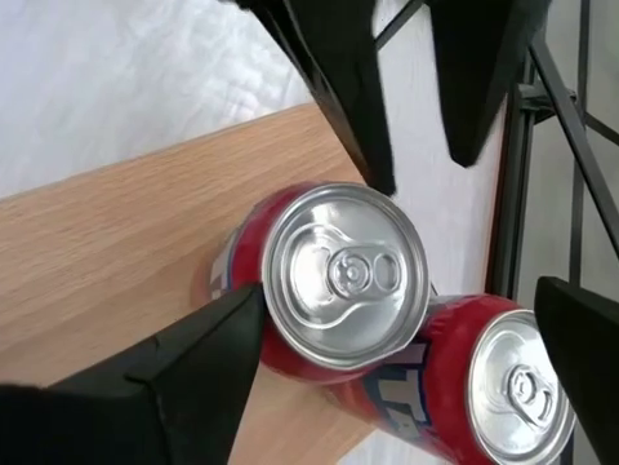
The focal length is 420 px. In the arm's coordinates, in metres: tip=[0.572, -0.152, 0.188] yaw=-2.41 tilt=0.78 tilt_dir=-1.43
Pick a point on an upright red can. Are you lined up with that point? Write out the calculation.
Upright red can: pixel (342, 279)
Going straight down, the gripper lands at: (362, 309)
Offset right in the picture ≈ -0.007 m
Offset up in the picture ≈ 0.009 m
Picture right, in the arm's axes = (cos(yaw), sin(yaw)) = (cos(-2.41), sin(-2.41)) = (-0.744, -0.668)
Picture up, in the arm's axes = (-sin(yaw), cos(yaw)) = (0.668, -0.744)
Move = offset right * picture right + offset up * picture up = -0.007 * (-0.744, -0.668) + 0.009 * (0.668, -0.744) = (0.011, -0.002) m
New position = tip + move = (0.572, -0.152) + (0.011, -0.002) = (0.583, -0.154) m
Distance to move = sqrt(0.011^2 + (-0.002)^2) = 0.011 m
Lined up (within 0.02 m)? 0.011 < 0.02, so yes
